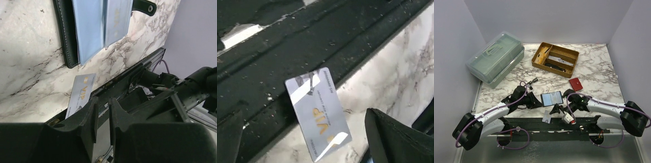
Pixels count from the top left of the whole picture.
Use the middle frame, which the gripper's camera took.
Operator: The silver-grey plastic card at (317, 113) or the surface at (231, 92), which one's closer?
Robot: That's the surface at (231, 92).
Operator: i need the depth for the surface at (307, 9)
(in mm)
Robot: I'd estimate 235 millimeters.
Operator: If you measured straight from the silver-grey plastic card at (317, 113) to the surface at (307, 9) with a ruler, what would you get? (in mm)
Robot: Roughly 111 millimeters.
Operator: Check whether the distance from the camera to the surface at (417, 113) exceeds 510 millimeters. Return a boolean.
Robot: False
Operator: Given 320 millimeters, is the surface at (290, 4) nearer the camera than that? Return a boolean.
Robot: True
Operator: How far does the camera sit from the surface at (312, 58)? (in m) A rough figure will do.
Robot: Around 0.23 meters.
